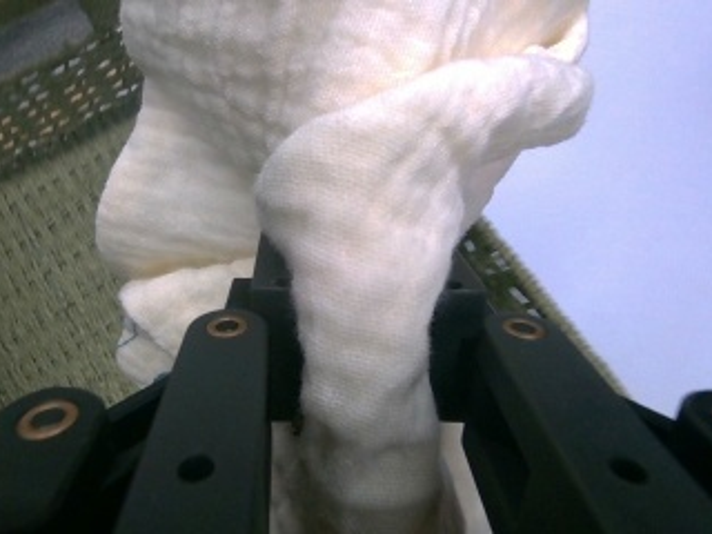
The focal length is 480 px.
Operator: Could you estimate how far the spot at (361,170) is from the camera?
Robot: Around 7.4 cm.
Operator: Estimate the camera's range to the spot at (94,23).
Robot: Around 26.7 cm.
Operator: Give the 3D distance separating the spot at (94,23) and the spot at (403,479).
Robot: Around 30.3 cm.
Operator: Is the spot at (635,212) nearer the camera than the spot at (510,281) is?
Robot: Nope.
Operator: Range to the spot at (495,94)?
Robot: Around 8.4 cm.
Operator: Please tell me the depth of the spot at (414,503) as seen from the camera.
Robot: Around 8.1 cm.
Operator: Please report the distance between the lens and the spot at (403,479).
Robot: Around 8.0 cm.
